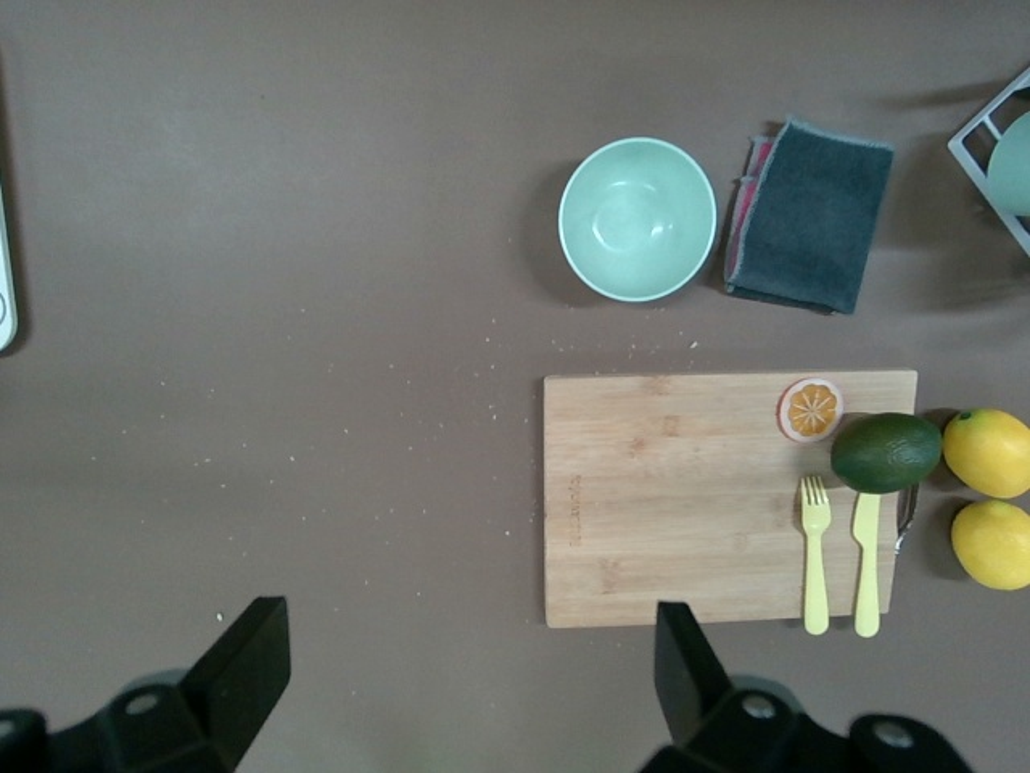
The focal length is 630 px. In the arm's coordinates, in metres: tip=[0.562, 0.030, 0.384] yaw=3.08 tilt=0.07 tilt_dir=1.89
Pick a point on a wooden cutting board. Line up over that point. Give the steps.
Wooden cutting board: at (673, 471)
Spot straight below the gripper: (490, 379)
Offset right in the picture ≈ 0.159 m
Offset up in the picture ≈ -0.082 m
Picture right, in the arm's axes = (cos(yaw), sin(yaw)) = (cos(3.08), sin(3.08)) = (-0.998, 0.062)
Picture up, in the arm's axes = (-sin(yaw), cos(yaw)) = (-0.062, -0.998)
Move = offset right × picture right + offset up × picture up = 0.159 × (-0.998, 0.062) + (-0.082) × (-0.062, -0.998) = (-0.154, 0.092) m
New position = tip + move = (0.562, 0.030) + (-0.154, 0.092) = (0.408, 0.122) m
Length of the move = √((-0.154)² + 0.092²) = 0.179 m
Already lined up (within 0.02 m)? 0.179 ≥ 0.02, so no
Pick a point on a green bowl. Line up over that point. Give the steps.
Green bowl: at (638, 202)
Spot straight below the gripper: (490, 379)
Offset right in the picture ≈ 0.120 m
Offset up in the picture ≈ 0.145 m
Picture right, in the arm's axes = (cos(yaw), sin(yaw)) = (cos(3.08), sin(3.08)) = (-0.998, 0.062)
Picture up, in the arm's axes = (-sin(yaw), cos(yaw)) = (-0.062, -0.998)
Move = offset right × picture right + offset up × picture up = 0.120 × (-0.998, 0.062) + 0.145 × (-0.062, -0.998) = (-0.129, -0.137) m
New position = tip + move = (0.562, 0.030) + (-0.129, -0.137) = (0.433, -0.107) m
Length of the move = √((-0.129)² + (-0.137)²) = 0.188 m
Already lined up (within 0.02 m)? 0.188 ≥ 0.02, so no
